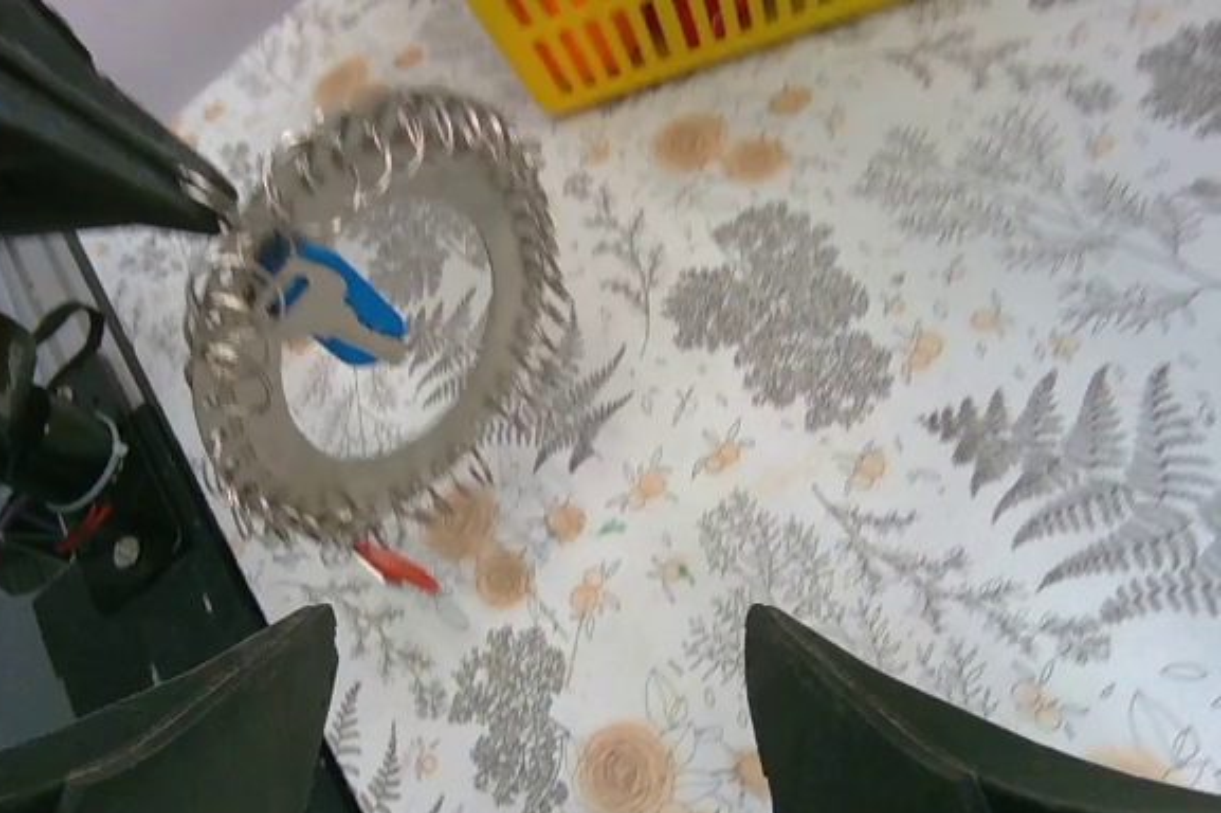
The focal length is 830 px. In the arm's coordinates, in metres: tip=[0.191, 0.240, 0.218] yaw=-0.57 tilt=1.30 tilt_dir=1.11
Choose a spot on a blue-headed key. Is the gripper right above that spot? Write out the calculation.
Blue-headed key: at (329, 305)
Spot straight below the gripper: (738, 761)
Error right in the picture: about -0.071 m
Error up in the picture: about 0.103 m
Picture right, in the arm's axes = (cos(yaw), sin(yaw)) = (cos(-0.57), sin(-0.57)) = (0.842, -0.540)
Picture up, in the arm's axes = (-sin(yaw), cos(yaw)) = (0.540, 0.842)
Move = error right * picture right + error up * picture up = -0.071 * (0.842, -0.540) + 0.103 * (0.540, 0.842) = (-0.004, 0.125) m
Target = tip + move = (0.191, 0.240) + (-0.004, 0.125) = (0.187, 0.365) m
Length of the move = sqrt((-0.004)^2 + 0.125^2) = 0.125 m
Lined up (within 0.02 m)? 0.125 >= 0.02, so no
